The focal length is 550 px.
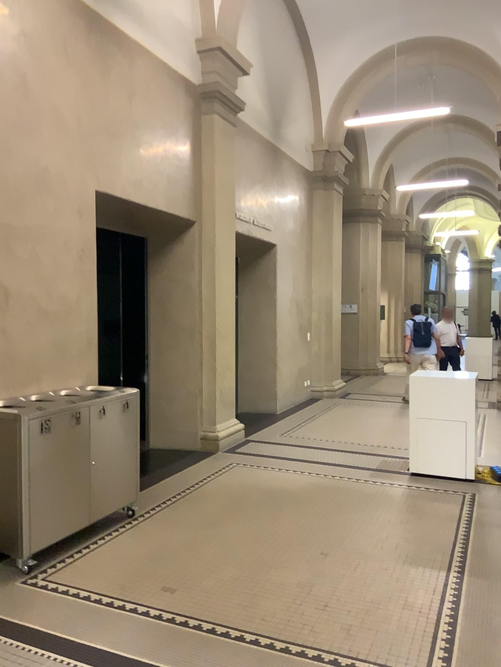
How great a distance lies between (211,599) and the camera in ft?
10.2

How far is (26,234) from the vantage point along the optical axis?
4086mm

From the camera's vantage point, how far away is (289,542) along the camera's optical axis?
3867 mm

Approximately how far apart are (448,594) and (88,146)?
13.9ft

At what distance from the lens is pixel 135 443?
4.43 metres

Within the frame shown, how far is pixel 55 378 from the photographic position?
14.3ft

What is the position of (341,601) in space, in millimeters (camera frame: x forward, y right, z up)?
(3055, 509, -1521)

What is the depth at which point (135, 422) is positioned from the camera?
441 cm

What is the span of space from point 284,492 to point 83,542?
181cm

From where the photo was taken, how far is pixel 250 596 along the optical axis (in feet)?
10.2

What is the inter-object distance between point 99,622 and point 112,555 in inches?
31.0

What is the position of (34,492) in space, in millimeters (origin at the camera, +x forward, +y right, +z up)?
(3484, -1354, -1046)

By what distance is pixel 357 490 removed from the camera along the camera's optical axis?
498 cm

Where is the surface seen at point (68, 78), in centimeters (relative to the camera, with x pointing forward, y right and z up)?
(452, -148, 202)

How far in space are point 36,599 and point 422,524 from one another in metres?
2.70

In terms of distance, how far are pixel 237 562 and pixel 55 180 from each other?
10.3 feet

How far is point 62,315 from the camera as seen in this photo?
4.45 meters
